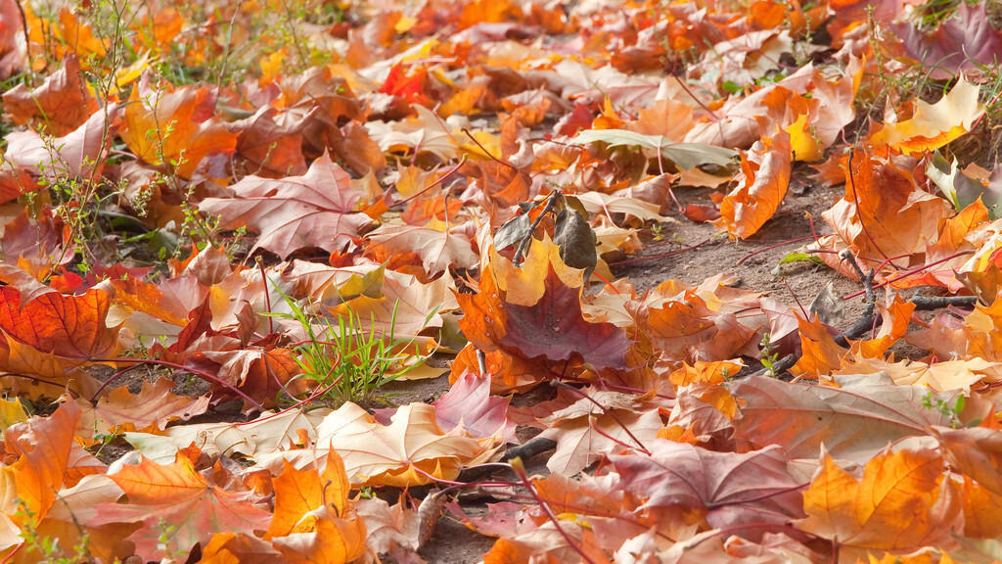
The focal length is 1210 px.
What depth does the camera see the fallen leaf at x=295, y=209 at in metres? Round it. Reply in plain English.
Estimated at 1.12 m.

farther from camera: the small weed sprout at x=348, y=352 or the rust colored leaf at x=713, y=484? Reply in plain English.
The farther one is the small weed sprout.

